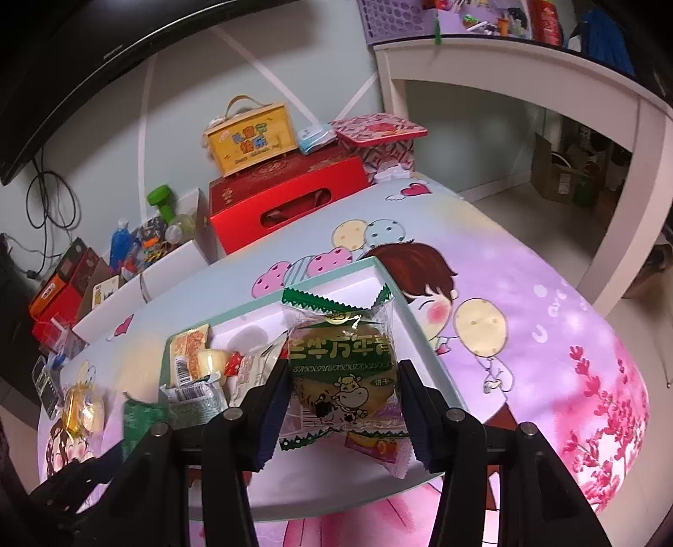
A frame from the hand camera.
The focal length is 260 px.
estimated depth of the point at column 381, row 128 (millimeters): 517
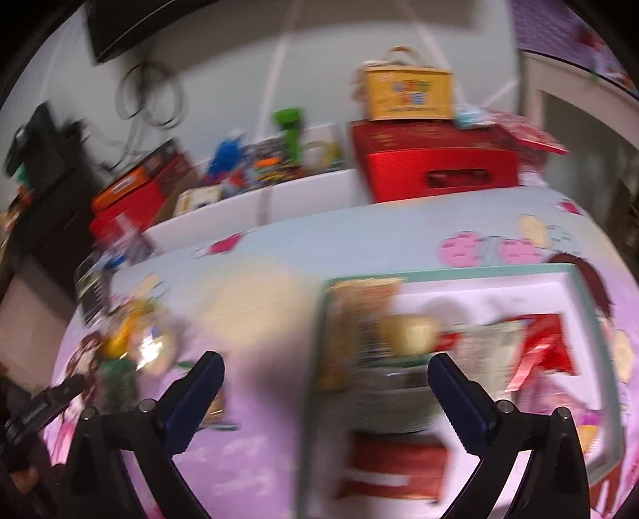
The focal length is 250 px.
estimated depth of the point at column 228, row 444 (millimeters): 172
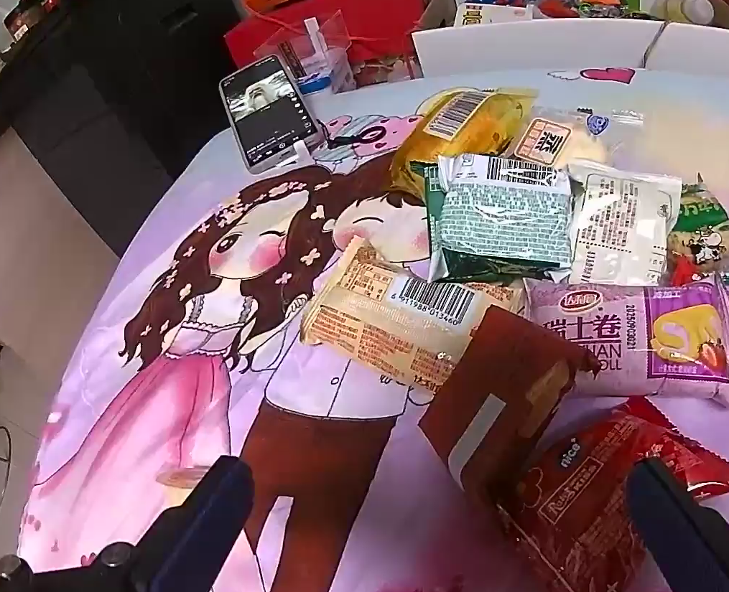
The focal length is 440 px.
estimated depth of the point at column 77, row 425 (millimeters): 281
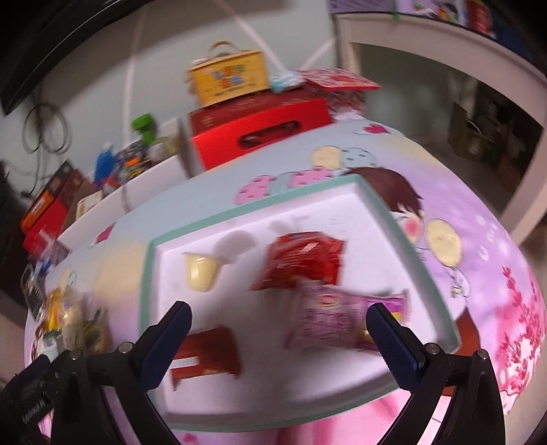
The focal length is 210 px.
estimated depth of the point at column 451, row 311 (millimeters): 151
